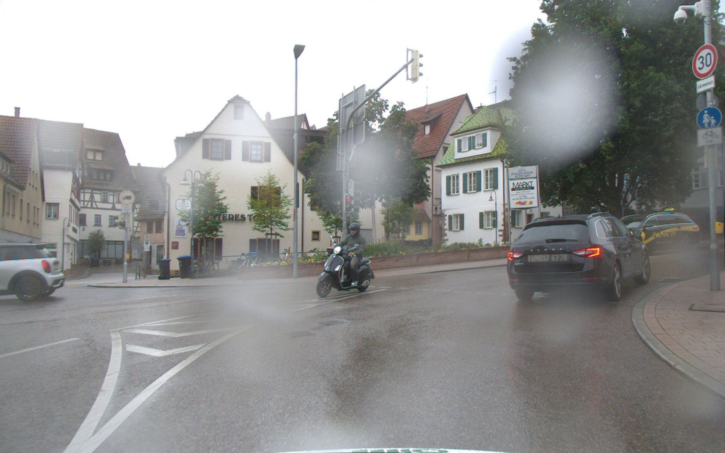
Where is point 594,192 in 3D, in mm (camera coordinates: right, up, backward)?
(12449, 1599, -33538)

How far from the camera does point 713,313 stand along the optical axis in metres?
8.47

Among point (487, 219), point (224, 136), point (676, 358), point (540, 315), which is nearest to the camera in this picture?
point (676, 358)

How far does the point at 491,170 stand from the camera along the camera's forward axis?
164 feet

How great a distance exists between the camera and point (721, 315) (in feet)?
27.0

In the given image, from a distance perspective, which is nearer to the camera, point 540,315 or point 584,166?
point 540,315

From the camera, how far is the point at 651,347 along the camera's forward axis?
22.9 ft

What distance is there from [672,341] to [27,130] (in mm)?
54130

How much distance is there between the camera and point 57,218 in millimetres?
56318

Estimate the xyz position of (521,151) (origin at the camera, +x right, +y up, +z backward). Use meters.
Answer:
(8.22, 3.68, -32.75)

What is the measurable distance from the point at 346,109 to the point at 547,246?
1372 cm

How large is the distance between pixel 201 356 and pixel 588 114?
26.9m

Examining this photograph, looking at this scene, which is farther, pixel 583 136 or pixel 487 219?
pixel 487 219

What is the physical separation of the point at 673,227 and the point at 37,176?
162 ft

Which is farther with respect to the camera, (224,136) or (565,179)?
(224,136)

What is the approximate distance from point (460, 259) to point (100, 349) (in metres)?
18.8

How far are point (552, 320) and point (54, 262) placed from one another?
12.2 meters

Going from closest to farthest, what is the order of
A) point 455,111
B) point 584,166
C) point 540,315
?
point 540,315 → point 584,166 → point 455,111

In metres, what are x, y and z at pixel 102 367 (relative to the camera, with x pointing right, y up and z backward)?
(-2.93, -1.52, -6.71)

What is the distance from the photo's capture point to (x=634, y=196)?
3291 cm

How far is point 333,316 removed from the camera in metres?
10.2

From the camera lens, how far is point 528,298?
1091 centimetres

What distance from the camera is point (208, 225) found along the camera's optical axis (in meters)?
36.3
